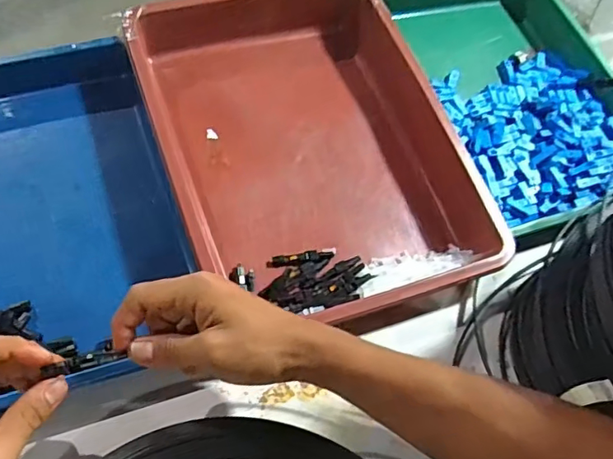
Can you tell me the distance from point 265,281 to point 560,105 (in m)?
0.380

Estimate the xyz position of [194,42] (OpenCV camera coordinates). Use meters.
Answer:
(-0.120, -0.193, 0.575)

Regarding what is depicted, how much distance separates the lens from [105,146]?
0.500 m

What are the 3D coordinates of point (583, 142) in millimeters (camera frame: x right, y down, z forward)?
(276, -84, 605)

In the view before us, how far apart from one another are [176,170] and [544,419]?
1.051 ft

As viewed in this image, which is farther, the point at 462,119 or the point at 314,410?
the point at 462,119

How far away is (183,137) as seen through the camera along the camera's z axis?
1.727ft

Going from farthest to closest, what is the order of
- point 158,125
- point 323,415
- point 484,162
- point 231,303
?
point 484,162, point 158,125, point 323,415, point 231,303

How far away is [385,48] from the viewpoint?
1.928 ft

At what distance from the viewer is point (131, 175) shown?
0.495 m

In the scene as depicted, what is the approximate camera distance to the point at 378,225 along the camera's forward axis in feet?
1.723

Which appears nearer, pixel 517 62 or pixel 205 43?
pixel 205 43

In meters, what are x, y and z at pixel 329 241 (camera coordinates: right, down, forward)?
(0.019, 0.012, 0.509)

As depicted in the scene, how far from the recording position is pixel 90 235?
0.461 meters

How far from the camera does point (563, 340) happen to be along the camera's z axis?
0.383m

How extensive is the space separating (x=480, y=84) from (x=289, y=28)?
0.218m

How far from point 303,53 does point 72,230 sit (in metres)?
0.308

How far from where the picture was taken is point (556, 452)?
26.8cm

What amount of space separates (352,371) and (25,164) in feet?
1.189

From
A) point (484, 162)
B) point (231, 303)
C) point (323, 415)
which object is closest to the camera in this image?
point (231, 303)

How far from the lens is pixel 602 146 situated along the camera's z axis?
0.608 meters

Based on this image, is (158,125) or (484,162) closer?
(158,125)

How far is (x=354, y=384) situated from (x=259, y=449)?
0.088m
